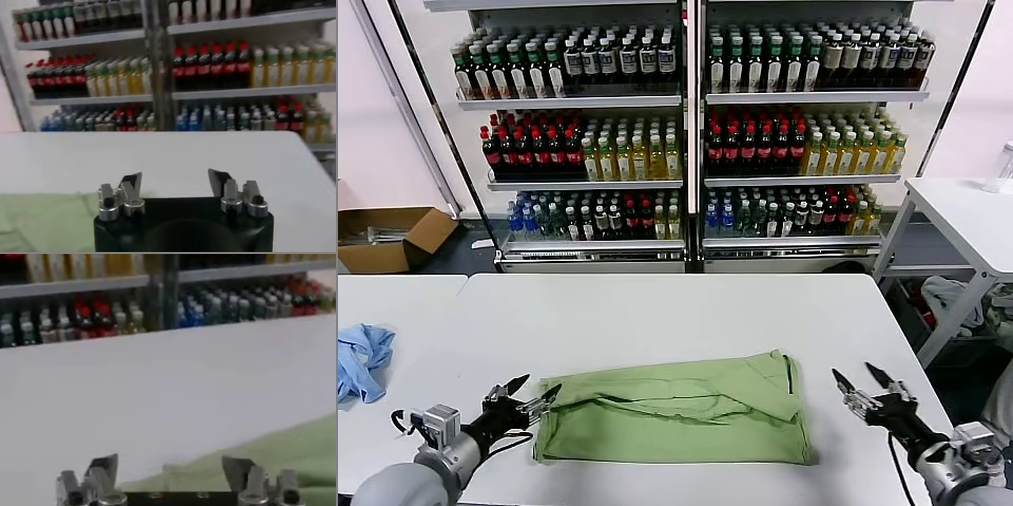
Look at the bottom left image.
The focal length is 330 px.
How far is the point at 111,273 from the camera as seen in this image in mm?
1227

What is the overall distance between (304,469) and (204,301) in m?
1.22

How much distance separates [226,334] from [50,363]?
0.32m

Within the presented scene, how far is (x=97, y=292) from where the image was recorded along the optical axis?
140.5 cm

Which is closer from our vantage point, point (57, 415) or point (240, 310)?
point (57, 415)

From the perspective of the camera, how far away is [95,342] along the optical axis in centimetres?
56.9

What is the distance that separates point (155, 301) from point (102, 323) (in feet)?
0.74

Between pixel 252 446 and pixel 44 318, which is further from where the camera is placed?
pixel 44 318

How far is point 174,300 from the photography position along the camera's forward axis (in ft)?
4.12

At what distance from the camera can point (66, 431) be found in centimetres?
37.2

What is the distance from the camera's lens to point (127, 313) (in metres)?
1.36

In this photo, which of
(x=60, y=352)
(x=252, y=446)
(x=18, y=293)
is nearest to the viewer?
(x=252, y=446)

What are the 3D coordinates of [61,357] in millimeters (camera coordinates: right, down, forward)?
(-171, -36, 520)

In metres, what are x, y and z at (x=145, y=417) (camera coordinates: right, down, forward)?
(-0.027, 0.045, 0.398)

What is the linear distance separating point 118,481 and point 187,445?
8.8 cm

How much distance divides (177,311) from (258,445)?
99.8cm

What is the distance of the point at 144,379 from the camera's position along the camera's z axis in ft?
1.55

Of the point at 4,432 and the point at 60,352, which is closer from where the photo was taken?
the point at 4,432

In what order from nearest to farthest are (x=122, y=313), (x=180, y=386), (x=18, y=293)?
(x=180, y=386)
(x=18, y=293)
(x=122, y=313)

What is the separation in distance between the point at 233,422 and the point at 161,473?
4.64 inches

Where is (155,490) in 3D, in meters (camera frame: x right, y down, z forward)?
(-0.012, 0.104, 0.306)

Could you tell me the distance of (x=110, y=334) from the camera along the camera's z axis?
1.31 metres

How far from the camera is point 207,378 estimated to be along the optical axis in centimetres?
48.0
